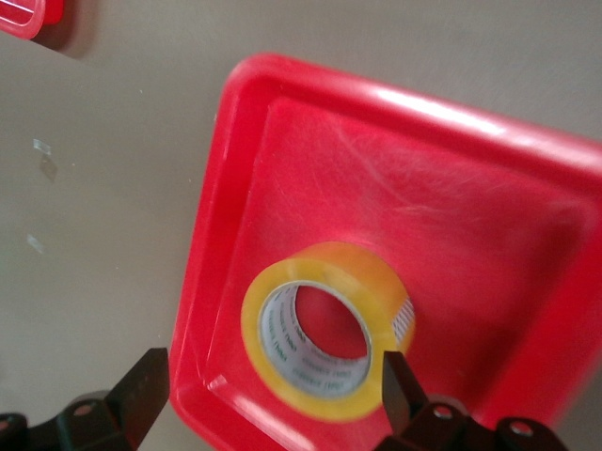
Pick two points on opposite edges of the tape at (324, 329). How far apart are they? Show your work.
Actual size ≈ 12.1 cm
Edge pixels: (286, 403), (361, 248)
Size in pixels = √((361 - 286)² + (403 - 248)²) = 172 px
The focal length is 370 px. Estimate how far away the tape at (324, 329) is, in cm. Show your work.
Distance = focal length · actual size / size in pixels = 370 · 12.1 / 172 = 26.0 cm
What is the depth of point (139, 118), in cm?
34.0
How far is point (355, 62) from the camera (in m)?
0.24
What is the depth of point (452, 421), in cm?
10.1
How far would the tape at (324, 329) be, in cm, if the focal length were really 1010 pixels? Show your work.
Distance = focal length · actual size / size in pixels = 1010 · 12.1 / 172 = 71.1 cm
